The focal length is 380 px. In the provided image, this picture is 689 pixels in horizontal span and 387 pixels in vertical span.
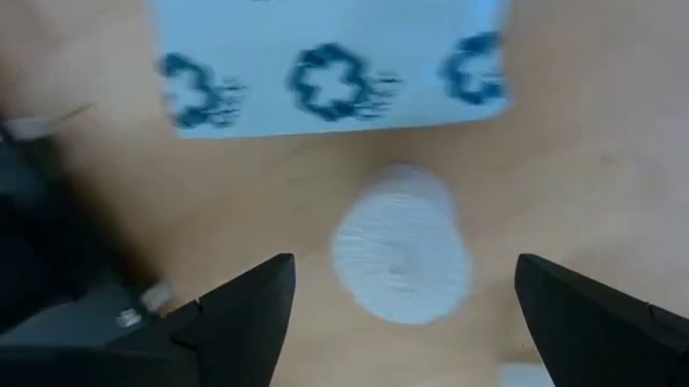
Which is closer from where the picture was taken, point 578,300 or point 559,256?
point 578,300

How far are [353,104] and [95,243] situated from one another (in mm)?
165

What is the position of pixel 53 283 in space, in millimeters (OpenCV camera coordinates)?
(-146, 45, 193)

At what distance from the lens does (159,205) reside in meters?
0.202

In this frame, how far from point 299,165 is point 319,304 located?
77 millimetres

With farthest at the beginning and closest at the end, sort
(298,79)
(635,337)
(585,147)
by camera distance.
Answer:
(585,147) → (298,79) → (635,337)

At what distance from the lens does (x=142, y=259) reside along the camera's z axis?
21.6 cm

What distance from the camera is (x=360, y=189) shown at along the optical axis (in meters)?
0.178

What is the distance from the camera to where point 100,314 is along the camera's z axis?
208 millimetres

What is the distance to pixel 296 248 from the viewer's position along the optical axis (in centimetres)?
19.5

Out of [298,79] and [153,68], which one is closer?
[298,79]

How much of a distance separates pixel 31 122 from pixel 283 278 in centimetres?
18.6

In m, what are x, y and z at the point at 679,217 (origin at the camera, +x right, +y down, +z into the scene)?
(0.142, 0.010, 0.155)

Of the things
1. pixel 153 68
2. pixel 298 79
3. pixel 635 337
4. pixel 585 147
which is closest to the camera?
pixel 635 337

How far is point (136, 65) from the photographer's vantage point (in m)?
0.179

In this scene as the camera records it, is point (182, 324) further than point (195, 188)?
No

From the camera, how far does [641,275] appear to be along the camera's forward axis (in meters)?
0.165

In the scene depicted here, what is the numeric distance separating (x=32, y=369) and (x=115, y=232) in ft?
0.659

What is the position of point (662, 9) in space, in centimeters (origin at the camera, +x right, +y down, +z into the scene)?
(11.5, -6.7, 13.4)

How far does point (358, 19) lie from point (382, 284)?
8.6 cm

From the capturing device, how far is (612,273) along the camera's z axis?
16.8cm

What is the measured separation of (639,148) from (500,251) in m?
0.070

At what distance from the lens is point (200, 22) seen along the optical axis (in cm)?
11.9
